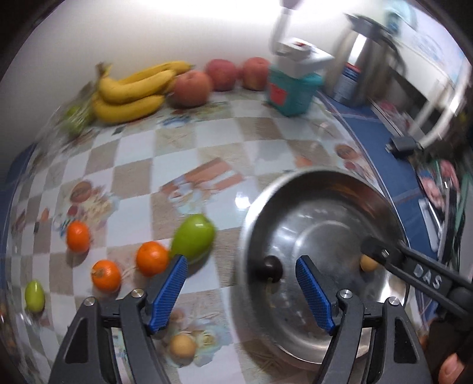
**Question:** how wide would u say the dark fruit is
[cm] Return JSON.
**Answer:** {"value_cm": 2.9}

